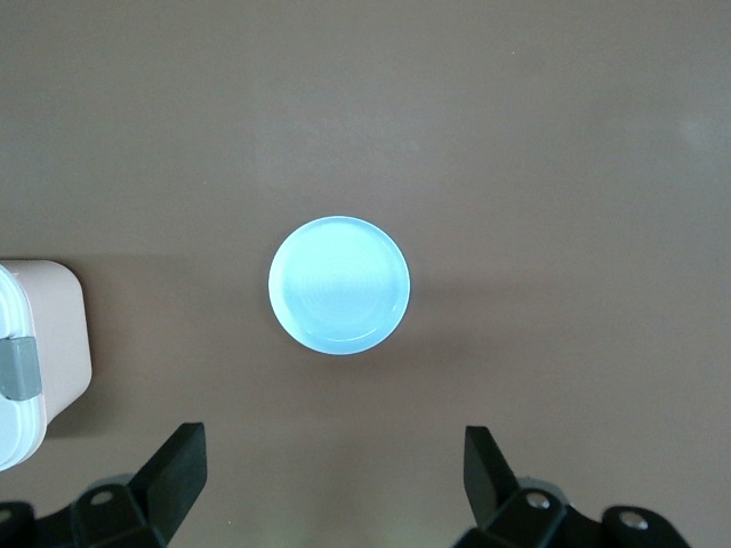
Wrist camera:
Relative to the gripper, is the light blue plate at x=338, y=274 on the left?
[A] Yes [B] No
A
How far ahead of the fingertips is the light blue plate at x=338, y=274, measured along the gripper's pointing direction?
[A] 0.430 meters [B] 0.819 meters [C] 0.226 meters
A
